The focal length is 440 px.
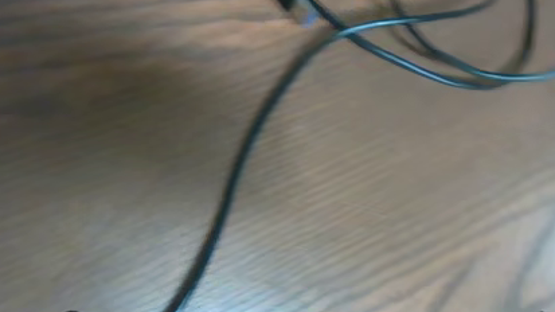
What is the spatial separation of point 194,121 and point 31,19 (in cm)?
9.0

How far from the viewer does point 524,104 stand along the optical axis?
322 mm

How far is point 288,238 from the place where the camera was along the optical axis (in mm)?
244

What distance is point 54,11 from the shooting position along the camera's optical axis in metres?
0.229

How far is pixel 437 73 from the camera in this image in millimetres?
299

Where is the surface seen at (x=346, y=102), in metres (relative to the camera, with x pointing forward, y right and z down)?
(0.272, 0.043, -0.033)

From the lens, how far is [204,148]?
239 millimetres

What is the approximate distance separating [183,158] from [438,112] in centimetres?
17.3

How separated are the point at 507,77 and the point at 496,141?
52mm

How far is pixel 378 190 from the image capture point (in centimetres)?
26.8

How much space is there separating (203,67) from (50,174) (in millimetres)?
94

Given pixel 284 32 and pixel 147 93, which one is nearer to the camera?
pixel 147 93

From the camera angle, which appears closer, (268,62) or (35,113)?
(35,113)

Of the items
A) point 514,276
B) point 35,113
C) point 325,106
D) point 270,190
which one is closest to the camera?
point 35,113

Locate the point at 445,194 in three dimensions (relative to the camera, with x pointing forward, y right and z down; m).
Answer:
(0.283, 0.113, 0.026)

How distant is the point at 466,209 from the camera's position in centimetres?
28.7

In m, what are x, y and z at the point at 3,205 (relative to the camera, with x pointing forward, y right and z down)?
(0.205, -0.124, 0.023)

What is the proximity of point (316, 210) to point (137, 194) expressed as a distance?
98 millimetres

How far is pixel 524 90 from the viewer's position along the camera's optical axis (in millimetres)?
324

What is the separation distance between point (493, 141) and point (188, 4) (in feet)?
0.735

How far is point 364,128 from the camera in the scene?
0.896 ft

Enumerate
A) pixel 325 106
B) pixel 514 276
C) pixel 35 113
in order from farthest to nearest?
pixel 514 276, pixel 325 106, pixel 35 113
